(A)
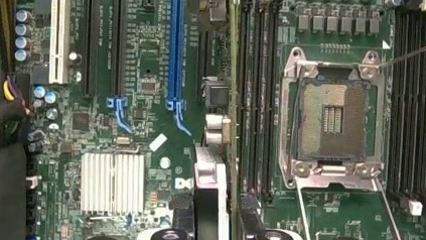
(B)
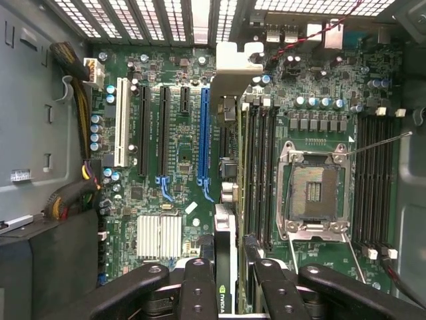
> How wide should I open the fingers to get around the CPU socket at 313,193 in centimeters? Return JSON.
{"answer_cm": 7.7}
